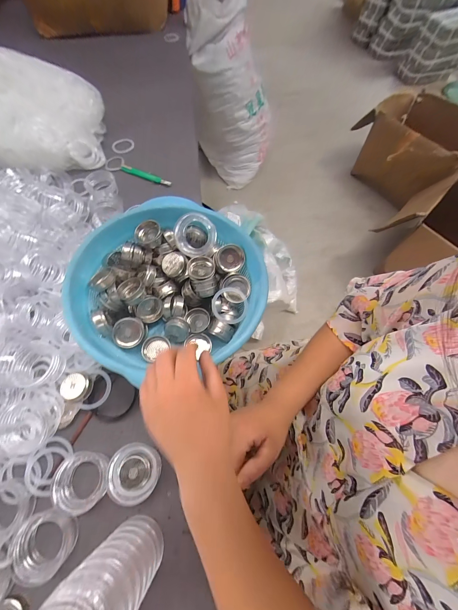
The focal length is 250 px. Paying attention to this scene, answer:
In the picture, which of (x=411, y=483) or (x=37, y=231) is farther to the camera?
(x=37, y=231)

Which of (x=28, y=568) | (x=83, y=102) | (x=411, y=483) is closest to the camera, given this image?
(x=411, y=483)

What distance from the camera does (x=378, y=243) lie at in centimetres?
135.0

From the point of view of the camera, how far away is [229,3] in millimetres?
980

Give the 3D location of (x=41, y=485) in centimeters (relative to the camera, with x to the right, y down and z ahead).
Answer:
(-26.1, 25.1, 34.5)

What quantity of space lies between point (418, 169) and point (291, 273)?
88.5 centimetres

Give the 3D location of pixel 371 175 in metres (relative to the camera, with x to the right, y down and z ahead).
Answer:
(0.812, -0.738, 1.412)

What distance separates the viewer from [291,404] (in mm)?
327

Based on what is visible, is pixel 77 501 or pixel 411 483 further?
pixel 77 501

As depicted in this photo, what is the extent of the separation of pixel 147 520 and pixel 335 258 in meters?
1.337

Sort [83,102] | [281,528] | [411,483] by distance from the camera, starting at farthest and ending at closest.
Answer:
[83,102], [281,528], [411,483]

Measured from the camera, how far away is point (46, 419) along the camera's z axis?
367mm

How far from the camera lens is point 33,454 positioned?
13.97 inches

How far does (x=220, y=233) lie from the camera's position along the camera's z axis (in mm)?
433

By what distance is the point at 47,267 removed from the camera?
0.435m

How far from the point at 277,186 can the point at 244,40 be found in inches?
28.10

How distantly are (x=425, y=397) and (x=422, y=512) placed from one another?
84mm

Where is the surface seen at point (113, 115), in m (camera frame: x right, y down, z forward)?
(-0.574, -0.939, 1.226)

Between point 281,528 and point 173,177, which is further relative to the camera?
point 173,177

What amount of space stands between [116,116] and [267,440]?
156.5cm

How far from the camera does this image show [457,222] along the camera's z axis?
3.219ft

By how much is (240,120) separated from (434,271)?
1.462 metres

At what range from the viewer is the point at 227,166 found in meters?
1.541
